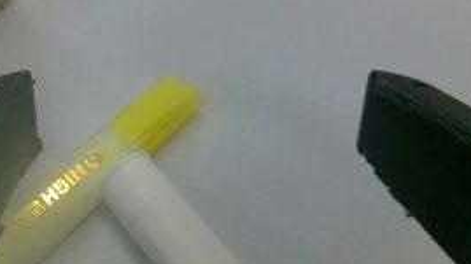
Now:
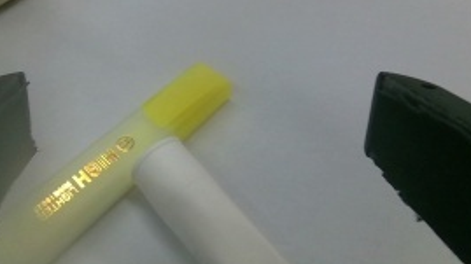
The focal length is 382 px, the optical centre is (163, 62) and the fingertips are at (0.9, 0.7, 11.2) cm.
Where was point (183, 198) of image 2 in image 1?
[148, 213]
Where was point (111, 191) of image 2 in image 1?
[79, 207]
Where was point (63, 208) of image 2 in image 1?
[33, 225]
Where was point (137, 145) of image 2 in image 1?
[105, 161]
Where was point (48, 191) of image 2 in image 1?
[17, 208]
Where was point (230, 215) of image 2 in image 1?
[194, 229]
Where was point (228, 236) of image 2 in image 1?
[192, 250]
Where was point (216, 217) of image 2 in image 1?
[180, 231]
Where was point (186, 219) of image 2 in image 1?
[151, 234]
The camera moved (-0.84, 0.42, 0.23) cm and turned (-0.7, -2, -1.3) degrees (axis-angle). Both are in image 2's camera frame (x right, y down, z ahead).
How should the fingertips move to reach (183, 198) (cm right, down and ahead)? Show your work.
Match in image 1: (148, 213)
Lens distortion: small
Corrected for the turn = (148, 213) rotated by (0.7, 2, 1.3) degrees = (158, 207)
Shift in x = 158 - 183 = -25 px
Pixels from centre = 158 - 163 = -5 px
Depth = (focal length × move right - pixels from centre × move ahead) / shift = (382 × (-0.84) - (-5) × 0.23) / (-25) = (-320.88 - (-1.15)) / (-25) = -319.73 / (-25) = 12.8 cm
Right of the camera = (x - centre x) × depth / focal length = (183 - 163) × 12.8 / 382 = 0.7 cm
Down from the camera = (y - centre y) × depth / focal length = (198 - 62) × 12.8 / 382 = 4.6 cm
Offset = (right, down, depth) - fingertips = (0.7, 4.6, 12.8) - (0.9, 0.7, 11.2) = (-0.2, 3.9, 1.6) cm
Would the fingertips close on that exact spot? no
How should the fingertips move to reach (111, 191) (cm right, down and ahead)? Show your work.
Match in image 1: (79, 207)
Lens distortion: small
Corrected for the turn = (79, 207) rotated by (0.7, 2, 1.3) degrees = (90, 199)
Shift in x = 90 - 111 = -21 px
Pixels from centre = 90 - 163 = -73 px
Depth = (focal length × move right - pixels from centre × move ahead) / shift = (382 × (-0.84) - (-73) × 0.23) / (-21) = (-320.88 - (-16.79)) / (-21) = -304.09 / (-21) = 14.5 cm
Right of the camera = (x - centre x) × depth / focal length = (111 - 163) × 14.5 / 382 = -2.0 cm
Down from the camera = (y - centre y) × depth / focal length = (191 - 62) × 14.5 / 382 = 4.9 cm
Offset = (right, down, depth) - fingertips = (-2.0, 4.9, 14.5) - (0.9, 0.7, 11.2) = (-2.9, 4.2, 3.3) cm
Would the fingertips close on that exact spot? no
